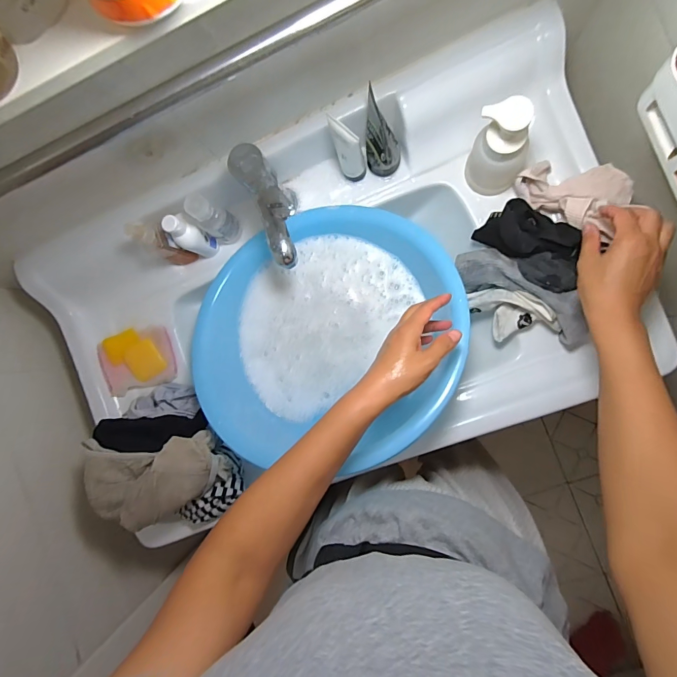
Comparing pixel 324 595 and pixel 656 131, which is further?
pixel 656 131

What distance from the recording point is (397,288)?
1.957 feet

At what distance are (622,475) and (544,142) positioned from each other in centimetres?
43.3

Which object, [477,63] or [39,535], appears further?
[39,535]

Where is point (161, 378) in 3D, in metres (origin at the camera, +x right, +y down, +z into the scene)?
(-0.286, 0.065, 0.648)

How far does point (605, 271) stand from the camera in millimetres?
406

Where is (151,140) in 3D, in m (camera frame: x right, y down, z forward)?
(-0.216, -0.229, 0.464)

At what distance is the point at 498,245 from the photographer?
542 mm

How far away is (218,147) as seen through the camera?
525mm

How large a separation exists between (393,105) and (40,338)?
682mm

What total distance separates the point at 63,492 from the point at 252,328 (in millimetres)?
391

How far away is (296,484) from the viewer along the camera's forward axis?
0.37 meters

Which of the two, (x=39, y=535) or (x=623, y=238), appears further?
(x=39, y=535)

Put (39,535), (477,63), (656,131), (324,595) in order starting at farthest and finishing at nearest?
(39,535), (477,63), (656,131), (324,595)

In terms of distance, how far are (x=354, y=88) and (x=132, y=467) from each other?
22.92 inches

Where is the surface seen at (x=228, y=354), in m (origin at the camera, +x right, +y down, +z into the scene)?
(-0.168, 0.025, 0.612)

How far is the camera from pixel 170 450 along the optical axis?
1.735 feet

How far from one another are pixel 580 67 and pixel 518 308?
40.2 centimetres

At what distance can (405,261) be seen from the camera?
588mm

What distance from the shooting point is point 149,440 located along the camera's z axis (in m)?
0.57

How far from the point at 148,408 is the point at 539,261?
1.974ft

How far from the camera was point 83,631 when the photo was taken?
59.7 centimetres

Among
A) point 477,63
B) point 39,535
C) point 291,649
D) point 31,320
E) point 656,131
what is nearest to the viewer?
point 291,649
